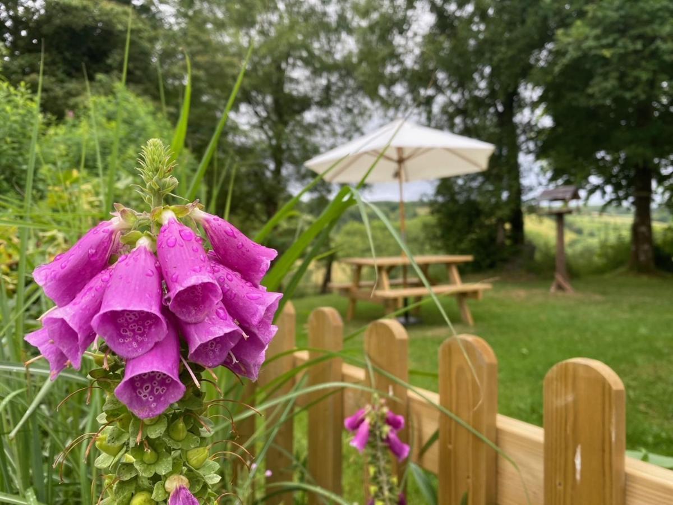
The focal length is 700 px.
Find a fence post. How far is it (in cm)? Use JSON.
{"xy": [393, 363], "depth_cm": 136.1}
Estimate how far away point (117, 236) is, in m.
0.756
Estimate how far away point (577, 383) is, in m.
1.079
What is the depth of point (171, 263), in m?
0.717
